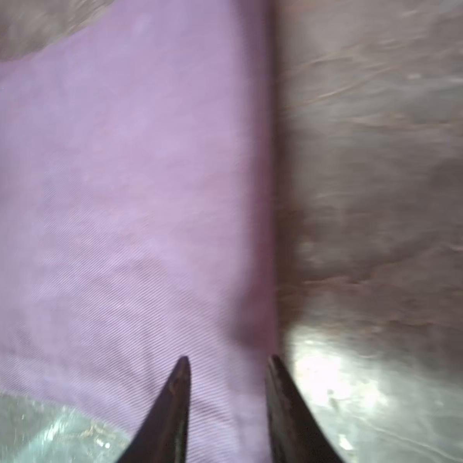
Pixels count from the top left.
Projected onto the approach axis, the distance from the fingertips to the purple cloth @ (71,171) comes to 0.10 m.
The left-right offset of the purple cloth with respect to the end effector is 0.10 m to the left.
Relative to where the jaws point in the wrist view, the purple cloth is 0.04 m up.
